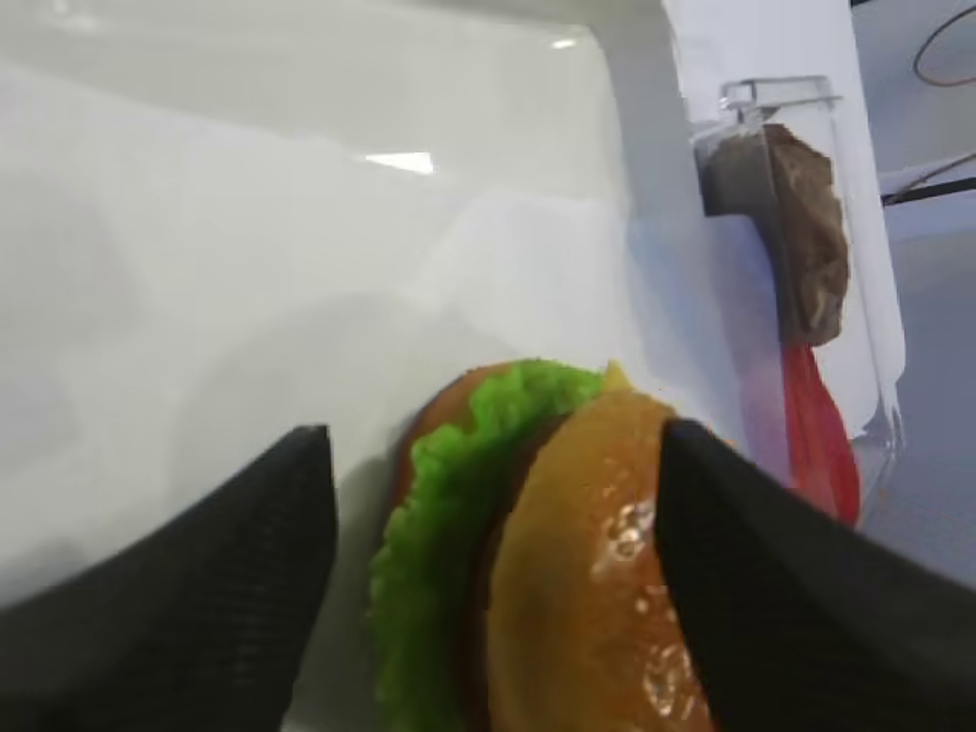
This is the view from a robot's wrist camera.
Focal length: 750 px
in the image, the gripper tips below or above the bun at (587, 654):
Above
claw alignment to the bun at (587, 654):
Right 16 mm / down 28 mm
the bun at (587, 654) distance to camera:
128 mm
